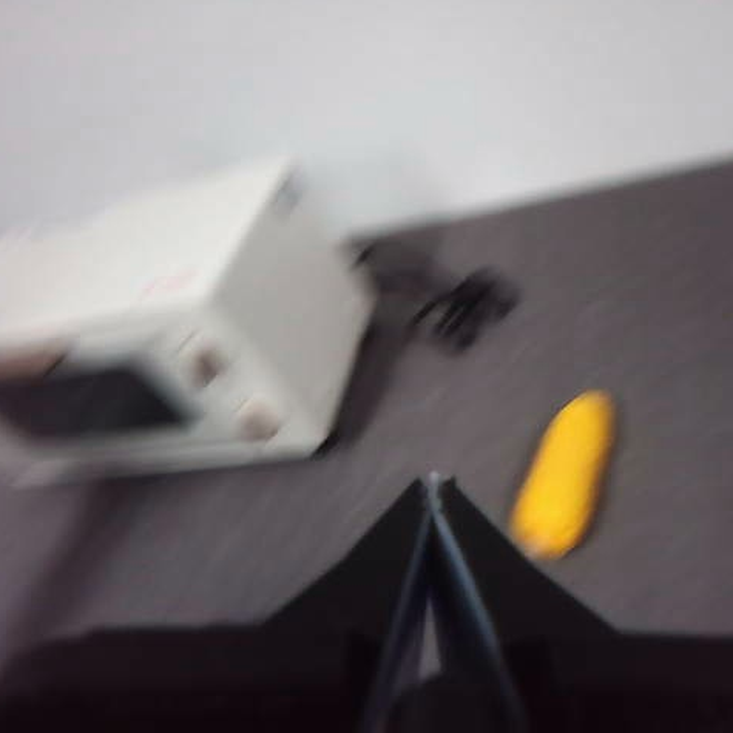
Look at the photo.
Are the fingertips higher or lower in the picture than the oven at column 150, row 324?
lower

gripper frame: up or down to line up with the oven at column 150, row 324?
down

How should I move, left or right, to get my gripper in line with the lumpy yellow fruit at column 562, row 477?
right

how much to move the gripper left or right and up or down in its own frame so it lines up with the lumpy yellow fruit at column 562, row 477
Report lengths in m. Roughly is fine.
0.09 m to the right and 0.17 m down

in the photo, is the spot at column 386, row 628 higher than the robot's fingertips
no

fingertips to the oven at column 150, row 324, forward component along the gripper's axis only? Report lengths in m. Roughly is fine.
0.36 m

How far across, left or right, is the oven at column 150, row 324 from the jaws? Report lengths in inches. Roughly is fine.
8 in to the left

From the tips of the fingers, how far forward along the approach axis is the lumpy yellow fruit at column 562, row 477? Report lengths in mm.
296 mm

